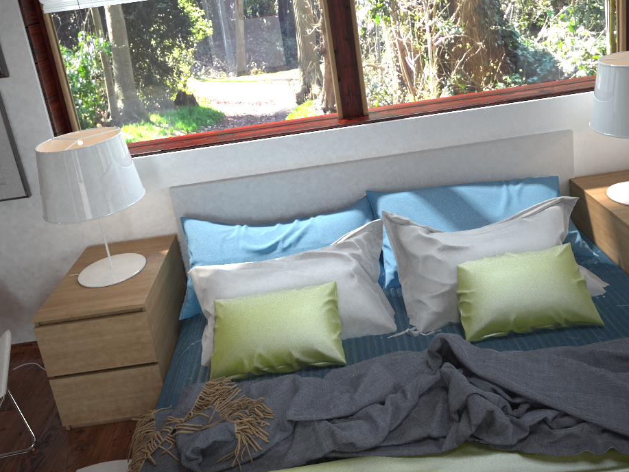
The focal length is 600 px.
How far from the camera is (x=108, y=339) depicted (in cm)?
238

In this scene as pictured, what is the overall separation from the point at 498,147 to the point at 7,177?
88.2 inches

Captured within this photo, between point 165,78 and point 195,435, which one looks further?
point 165,78

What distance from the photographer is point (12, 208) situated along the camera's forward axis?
2.82 metres

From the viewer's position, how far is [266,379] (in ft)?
7.11

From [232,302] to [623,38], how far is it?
2.12 m

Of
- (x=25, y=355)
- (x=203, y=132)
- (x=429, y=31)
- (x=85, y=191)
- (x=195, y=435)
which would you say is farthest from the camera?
(x=25, y=355)

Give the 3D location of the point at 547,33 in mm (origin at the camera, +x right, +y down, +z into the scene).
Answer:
(1086, -931, 2663)

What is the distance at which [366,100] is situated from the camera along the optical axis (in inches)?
109

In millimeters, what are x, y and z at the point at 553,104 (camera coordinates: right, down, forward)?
(1096, -595, 2668)

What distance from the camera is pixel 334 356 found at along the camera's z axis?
214 centimetres

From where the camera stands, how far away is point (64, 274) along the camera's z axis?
297cm

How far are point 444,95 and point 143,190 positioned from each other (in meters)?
1.44

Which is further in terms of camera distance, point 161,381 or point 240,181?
point 240,181

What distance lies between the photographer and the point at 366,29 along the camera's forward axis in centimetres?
264

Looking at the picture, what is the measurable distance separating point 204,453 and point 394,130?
1540mm

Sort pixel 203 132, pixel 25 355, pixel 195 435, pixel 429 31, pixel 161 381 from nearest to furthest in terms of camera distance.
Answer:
pixel 195 435, pixel 161 381, pixel 429 31, pixel 203 132, pixel 25 355

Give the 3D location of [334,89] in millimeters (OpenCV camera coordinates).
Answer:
(93, -682, 2741)

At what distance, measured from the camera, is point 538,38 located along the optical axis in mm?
2674

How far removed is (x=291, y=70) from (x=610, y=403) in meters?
1.83

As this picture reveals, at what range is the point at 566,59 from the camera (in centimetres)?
272

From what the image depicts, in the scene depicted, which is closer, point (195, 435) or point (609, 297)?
point (195, 435)

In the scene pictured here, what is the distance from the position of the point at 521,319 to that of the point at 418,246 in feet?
1.49
